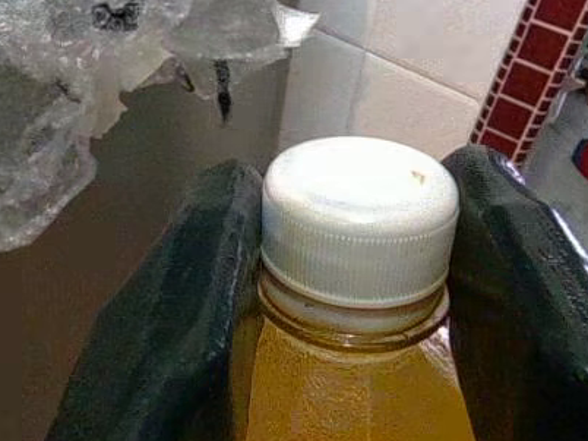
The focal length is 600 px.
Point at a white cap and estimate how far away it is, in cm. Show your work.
Pixel: (359, 210)
Edges: (264, 220), (456, 224)
Size in the image = √((456 − 264)² + (224 − 220)²) = 192 px
Physical size ≈ 2.6 cm
Distance = focal length × physical size / size in the image = 600 × 2.6 / 192 = 8.1 cm
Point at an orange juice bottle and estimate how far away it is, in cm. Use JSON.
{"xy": [359, 419], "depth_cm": 8.5}
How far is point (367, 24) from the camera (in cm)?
80.2
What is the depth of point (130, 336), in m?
0.061
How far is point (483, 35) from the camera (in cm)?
72.0
